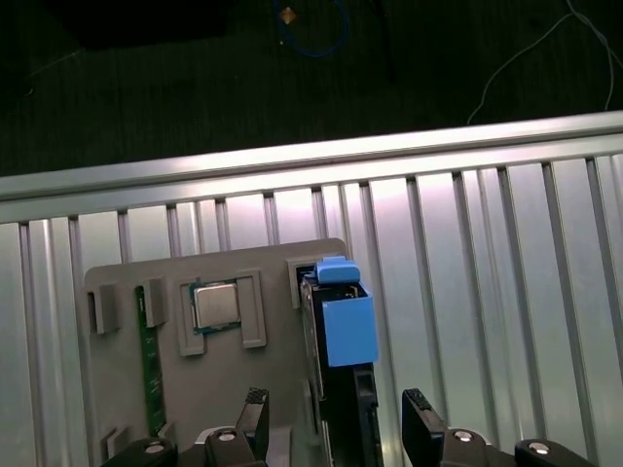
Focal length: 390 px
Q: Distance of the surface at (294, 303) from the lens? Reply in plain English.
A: The camera is 29.4 centimetres from the surface at (294, 303).
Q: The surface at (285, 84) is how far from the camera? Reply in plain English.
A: 112.7 centimetres.
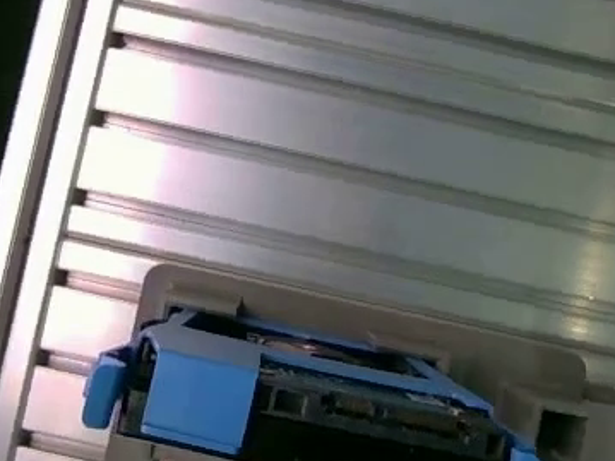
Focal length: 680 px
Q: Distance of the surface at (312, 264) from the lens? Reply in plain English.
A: The camera is 33.0 centimetres from the surface at (312, 264).
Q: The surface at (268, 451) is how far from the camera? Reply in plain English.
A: 17.4 centimetres.
